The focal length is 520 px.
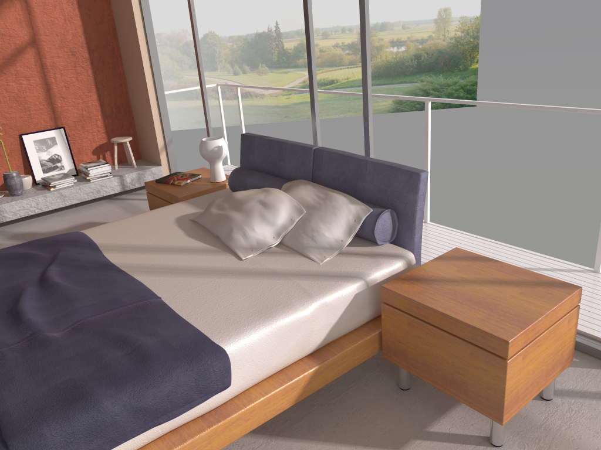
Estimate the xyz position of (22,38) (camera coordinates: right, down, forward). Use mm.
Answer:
(-2859, -1913, 5343)

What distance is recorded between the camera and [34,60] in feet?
17.9

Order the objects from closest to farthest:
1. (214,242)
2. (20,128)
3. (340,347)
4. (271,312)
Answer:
(271,312)
(340,347)
(214,242)
(20,128)

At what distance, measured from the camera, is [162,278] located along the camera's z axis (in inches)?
102

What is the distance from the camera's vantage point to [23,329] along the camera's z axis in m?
2.13

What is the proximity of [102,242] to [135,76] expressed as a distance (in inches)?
132

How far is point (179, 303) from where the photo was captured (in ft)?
7.62

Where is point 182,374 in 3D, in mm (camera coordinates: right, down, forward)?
(-423, 536, 1860)

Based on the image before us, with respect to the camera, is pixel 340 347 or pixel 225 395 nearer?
pixel 225 395

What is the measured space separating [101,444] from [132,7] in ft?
16.0

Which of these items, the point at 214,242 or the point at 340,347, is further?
the point at 214,242

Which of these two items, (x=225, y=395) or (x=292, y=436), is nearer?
(x=225, y=395)

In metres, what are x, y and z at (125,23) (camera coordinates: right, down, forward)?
(-1.89, -2.19, 5.64)

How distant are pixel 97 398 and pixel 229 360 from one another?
19.1 inches

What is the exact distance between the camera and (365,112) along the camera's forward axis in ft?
11.2

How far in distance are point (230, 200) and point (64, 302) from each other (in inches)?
44.2

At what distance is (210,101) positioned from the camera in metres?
22.4

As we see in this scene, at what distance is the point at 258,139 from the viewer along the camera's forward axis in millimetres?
3690

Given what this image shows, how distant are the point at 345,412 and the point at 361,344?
322 millimetres

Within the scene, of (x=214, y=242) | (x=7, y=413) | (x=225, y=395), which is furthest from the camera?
(x=214, y=242)

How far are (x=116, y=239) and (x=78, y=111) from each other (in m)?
3.36

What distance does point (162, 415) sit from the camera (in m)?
1.83

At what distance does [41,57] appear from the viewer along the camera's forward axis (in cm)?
549
